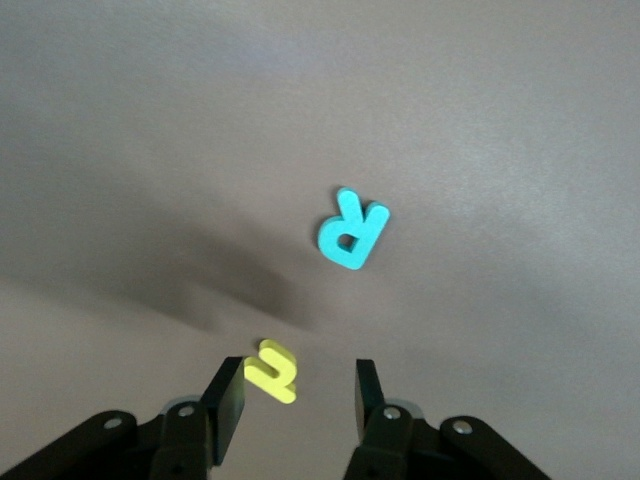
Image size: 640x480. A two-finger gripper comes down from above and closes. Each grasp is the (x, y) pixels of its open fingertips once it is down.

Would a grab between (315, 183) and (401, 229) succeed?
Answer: Yes

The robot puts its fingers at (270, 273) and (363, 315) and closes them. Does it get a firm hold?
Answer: No

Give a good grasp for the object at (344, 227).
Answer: [[285, 263], [420, 186]]

